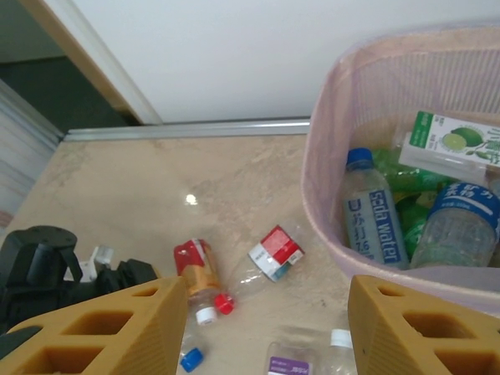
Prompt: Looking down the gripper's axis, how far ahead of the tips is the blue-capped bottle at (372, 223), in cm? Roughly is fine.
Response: Roughly 21 centimetres ahead of the tips.

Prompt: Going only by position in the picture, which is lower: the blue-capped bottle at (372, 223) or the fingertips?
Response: The fingertips are lower in the picture.

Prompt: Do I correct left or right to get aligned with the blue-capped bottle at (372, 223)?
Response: Right, no doubt.

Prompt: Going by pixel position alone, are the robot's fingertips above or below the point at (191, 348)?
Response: The robot's fingertips appear above the point at (191, 348) in the shot.

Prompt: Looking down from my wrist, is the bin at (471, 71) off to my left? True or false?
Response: False.

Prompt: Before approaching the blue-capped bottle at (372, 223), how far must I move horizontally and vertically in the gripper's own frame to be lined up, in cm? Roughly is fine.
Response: Shift 11 centimetres right and 13 centimetres down.

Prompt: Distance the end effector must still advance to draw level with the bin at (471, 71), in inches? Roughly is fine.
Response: About 11 inches along the axis.

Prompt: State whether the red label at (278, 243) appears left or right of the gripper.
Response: Right.

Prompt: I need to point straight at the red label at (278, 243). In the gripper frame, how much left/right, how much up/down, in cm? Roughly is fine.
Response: Shift 1 centimetre right and 24 centimetres down.

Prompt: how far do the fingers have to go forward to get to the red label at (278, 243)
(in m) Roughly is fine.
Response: 0.33 metres more.

